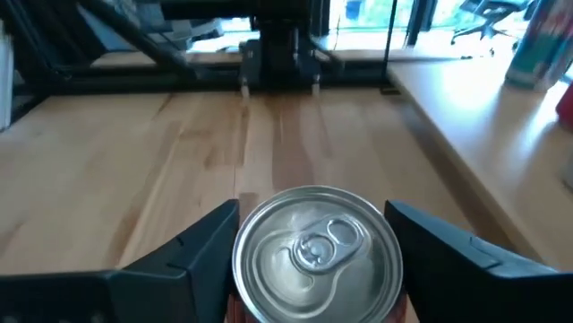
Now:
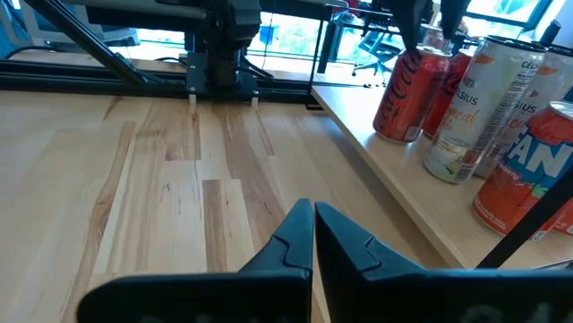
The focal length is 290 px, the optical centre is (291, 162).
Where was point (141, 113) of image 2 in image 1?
[189, 111]
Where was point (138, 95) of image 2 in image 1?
[191, 91]
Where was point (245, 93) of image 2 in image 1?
[304, 80]
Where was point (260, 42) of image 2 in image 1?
[347, 18]
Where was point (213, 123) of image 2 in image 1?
[264, 118]
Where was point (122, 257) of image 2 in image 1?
hidden
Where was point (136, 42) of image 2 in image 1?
[220, 34]
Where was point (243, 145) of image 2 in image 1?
[295, 146]
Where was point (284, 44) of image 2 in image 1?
[371, 17]
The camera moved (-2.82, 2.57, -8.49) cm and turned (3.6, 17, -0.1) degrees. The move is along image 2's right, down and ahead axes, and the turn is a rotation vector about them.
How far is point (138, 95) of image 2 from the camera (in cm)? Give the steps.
In image 1: (191, 91)
Lens distortion: small
With the camera's turn undone = (191, 91) rotated by (-3.6, -17, 0.1) degrees = (83, 100)
Parallax in x = 83 - 138 = -55 px
Pixels from centre = 83 - 291 = -208 px
Depth = (focal length × move right - pixels from centre × move ahead) / parallax = (290 × (-2.82) - (-208) × (-8.49)) / (-55) = (-817.8 - 1765.92) / (-55) = -2583.72 / (-55) = 47.0 cm
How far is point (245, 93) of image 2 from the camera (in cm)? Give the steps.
In image 1: (304, 80)
Lens distortion: small
With the camera's turn undone = (304, 80) rotated by (-3.6, -17, 0.1) degrees = (217, 97)
Parallax in x = 217 - 245 = -28 px
Pixels from centre = 217 - 291 = -74 px
Depth = (focal length × move right - pixels from centre × move ahead) / parallax = (290 × (-2.82) - (-74) × (-8.49)) / (-28) = (-817.8 - 628.26) / (-28) = -1446.06 / (-28) = 51.6 cm
